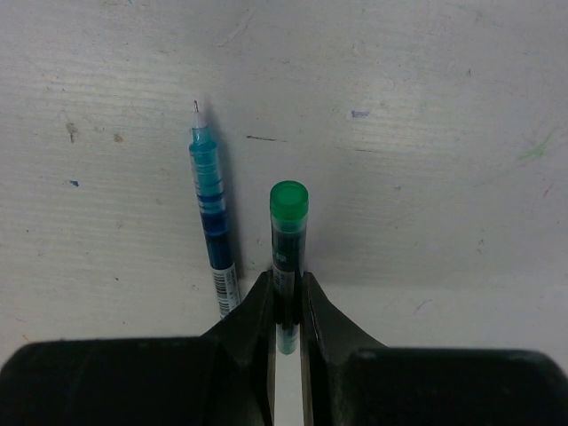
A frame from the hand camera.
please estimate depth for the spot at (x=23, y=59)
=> 10.2 cm
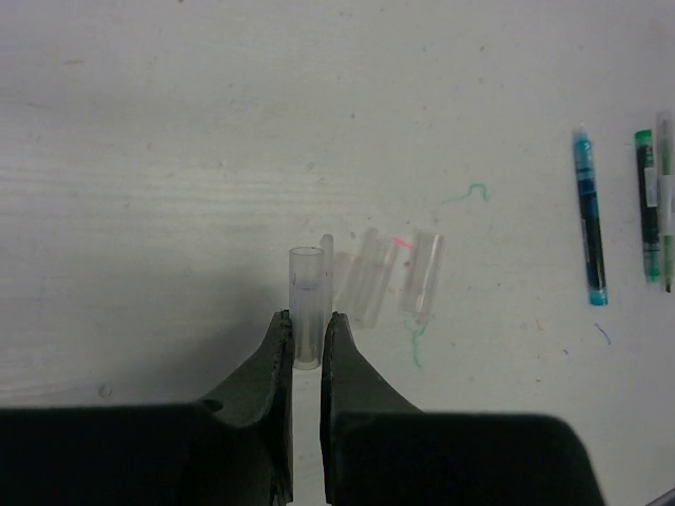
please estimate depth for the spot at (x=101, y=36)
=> 13.9 cm
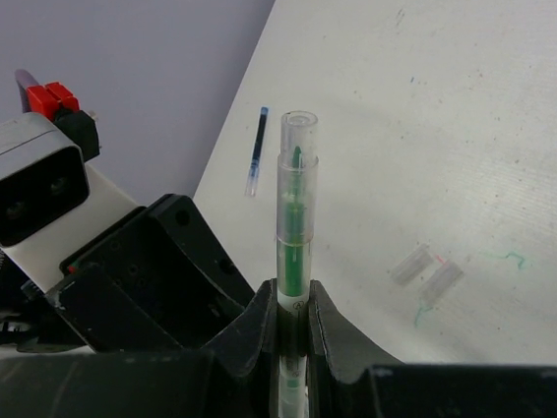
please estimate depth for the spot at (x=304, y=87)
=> 54.5 cm
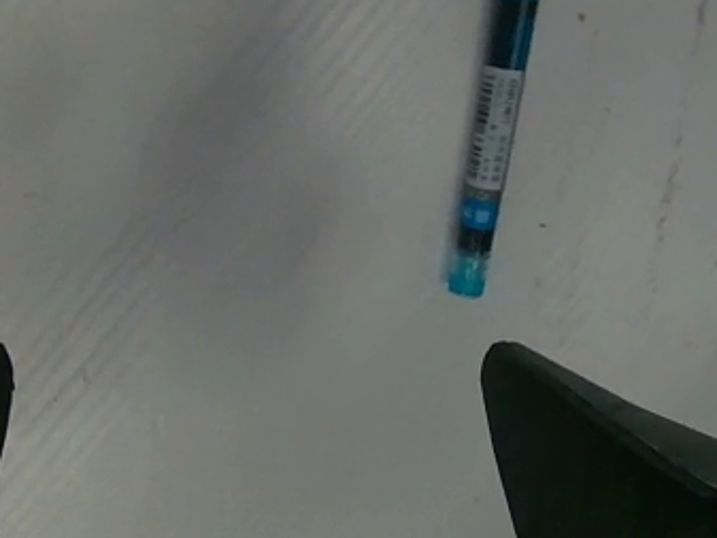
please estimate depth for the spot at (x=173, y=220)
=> 20.2 cm
